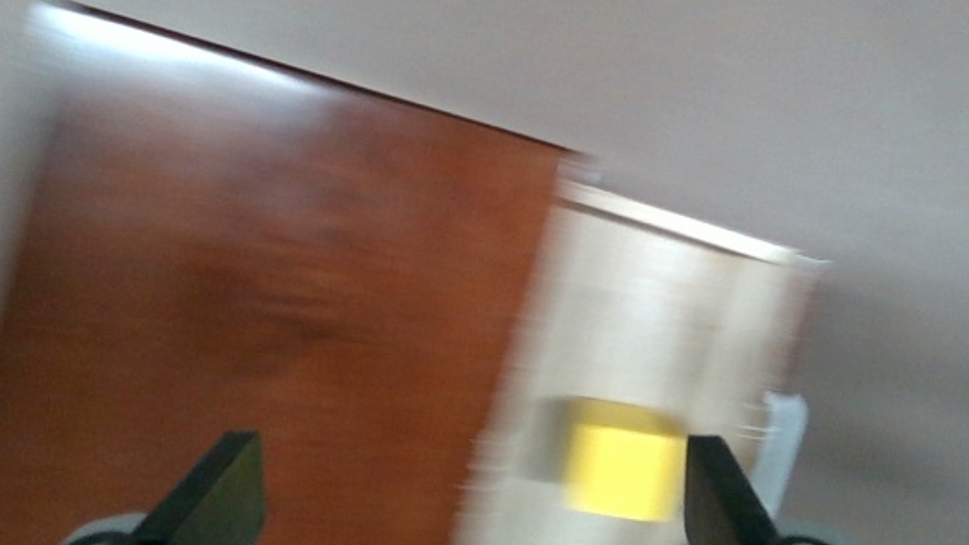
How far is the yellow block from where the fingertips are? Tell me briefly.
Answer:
26.5 cm, roughly.
